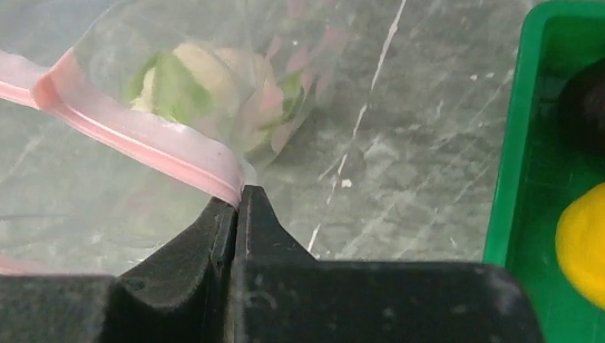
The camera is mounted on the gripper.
Who's closer to the camera, pixel [295, 60] or pixel [49, 30]? Answer in a sentence.
Answer:
It looks like pixel [295, 60] is nearer.
Who's closer to the camera, pixel [490, 239] or pixel [458, 40]? Answer in a sentence.
Answer:
It looks like pixel [490, 239] is nearer.
Who's closer to the camera, pixel [579, 114] or pixel [301, 138]? Answer in a sentence.
Answer:
It looks like pixel [579, 114] is nearer.
What's the z-distance of pixel [358, 163] from the camera? Tell me briefly.
Answer:
Looks like 37.9 cm.
